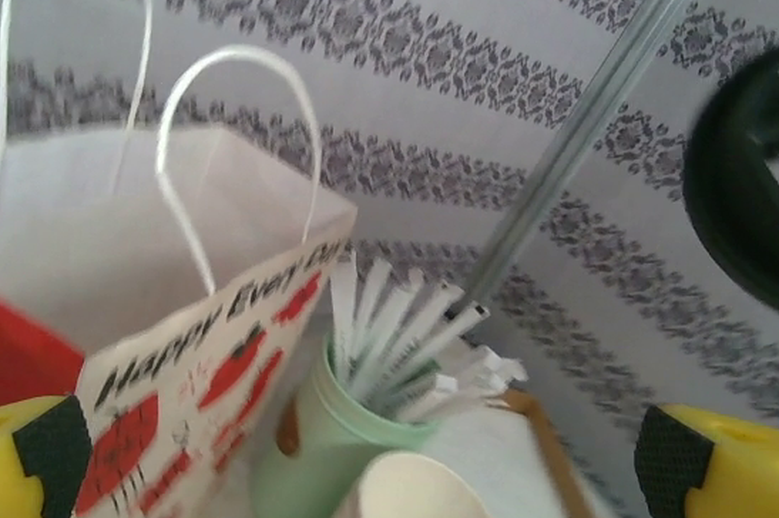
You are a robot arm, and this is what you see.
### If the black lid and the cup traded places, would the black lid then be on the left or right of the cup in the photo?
left

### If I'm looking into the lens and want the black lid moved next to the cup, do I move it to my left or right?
right

